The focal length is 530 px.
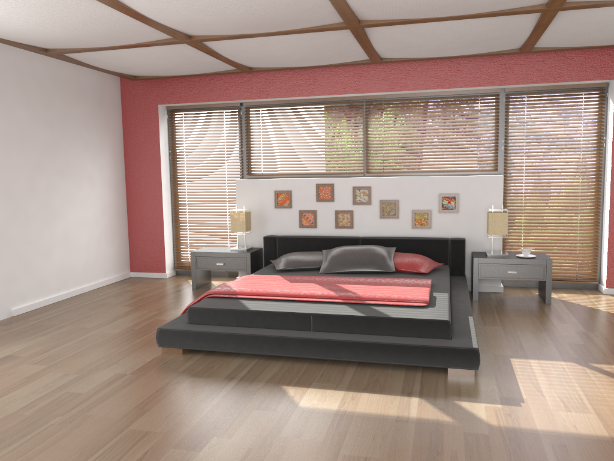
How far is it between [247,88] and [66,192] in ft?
7.40

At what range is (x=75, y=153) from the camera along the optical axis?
5684 mm

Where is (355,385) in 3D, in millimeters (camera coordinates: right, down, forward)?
(290, 921, 3159)

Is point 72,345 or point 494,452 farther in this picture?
point 72,345

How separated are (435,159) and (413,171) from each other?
260 mm

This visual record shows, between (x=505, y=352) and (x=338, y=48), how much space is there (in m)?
2.87

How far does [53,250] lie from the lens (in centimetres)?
538

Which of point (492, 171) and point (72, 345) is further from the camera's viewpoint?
point (492, 171)

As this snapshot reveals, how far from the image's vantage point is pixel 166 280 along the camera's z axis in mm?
6456

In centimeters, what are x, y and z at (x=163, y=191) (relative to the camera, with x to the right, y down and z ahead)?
(-175, -47, 649)

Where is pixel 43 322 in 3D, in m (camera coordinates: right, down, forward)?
(-2.31, 0.81, 4.66)

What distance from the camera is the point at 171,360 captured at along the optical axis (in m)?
3.64

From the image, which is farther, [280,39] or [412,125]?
[412,125]

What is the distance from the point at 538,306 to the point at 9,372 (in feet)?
14.2

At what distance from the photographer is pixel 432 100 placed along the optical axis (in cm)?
579

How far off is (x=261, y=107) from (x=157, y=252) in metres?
2.19

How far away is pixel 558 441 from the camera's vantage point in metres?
2.47

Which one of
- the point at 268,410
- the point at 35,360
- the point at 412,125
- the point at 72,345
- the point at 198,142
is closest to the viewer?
the point at 268,410

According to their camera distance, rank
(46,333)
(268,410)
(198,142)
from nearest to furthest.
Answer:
1. (268,410)
2. (46,333)
3. (198,142)

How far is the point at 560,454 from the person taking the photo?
236cm

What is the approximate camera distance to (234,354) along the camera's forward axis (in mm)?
3743

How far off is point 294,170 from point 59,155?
2.51 meters

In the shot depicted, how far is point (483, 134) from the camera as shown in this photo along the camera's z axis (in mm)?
5623
